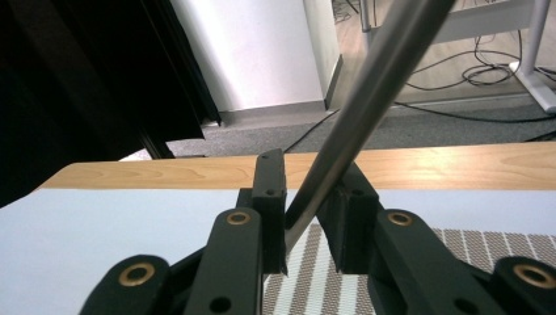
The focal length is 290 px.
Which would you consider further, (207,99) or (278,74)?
(207,99)

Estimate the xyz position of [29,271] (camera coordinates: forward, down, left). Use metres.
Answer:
(0.321, 0.129, 0.281)

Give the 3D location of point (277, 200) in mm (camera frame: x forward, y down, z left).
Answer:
(78, 12, 0)

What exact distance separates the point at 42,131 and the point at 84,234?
1146 millimetres

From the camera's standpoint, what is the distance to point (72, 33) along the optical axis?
48.35 inches

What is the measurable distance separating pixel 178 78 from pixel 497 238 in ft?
4.466

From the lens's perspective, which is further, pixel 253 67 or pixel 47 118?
pixel 253 67

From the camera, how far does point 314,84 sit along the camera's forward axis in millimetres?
1691

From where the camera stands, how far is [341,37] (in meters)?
2.842

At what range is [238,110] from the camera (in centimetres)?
197.1

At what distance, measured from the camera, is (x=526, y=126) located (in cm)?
118.6

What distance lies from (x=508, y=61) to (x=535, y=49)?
0.961ft

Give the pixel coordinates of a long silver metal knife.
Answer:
[367,105]

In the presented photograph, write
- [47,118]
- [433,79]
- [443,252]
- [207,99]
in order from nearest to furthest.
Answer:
[443,252] < [47,118] < [433,79] < [207,99]

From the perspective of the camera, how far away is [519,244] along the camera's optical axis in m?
0.195

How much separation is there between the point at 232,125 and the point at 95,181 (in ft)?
4.977

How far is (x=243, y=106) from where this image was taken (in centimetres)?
193.9

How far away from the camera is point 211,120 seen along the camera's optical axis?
2048mm
